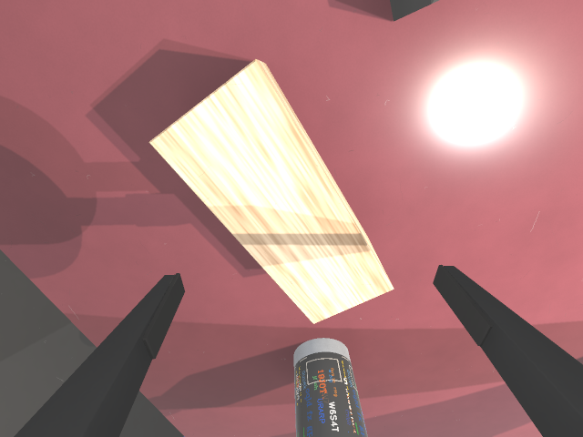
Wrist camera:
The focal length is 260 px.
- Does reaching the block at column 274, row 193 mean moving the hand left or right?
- For the block at column 274, row 193, it's left.
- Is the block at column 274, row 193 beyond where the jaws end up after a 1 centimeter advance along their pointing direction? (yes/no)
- yes
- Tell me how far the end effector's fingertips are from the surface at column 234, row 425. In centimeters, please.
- That's about 35.7 centimeters.
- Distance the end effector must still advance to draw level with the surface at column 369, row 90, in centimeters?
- Roughly 8.3 centimeters.
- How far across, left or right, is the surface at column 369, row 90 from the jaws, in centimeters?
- Best guess: 4.0 centimeters right.
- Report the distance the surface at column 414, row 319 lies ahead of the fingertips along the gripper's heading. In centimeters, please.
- 8.3 centimeters more.
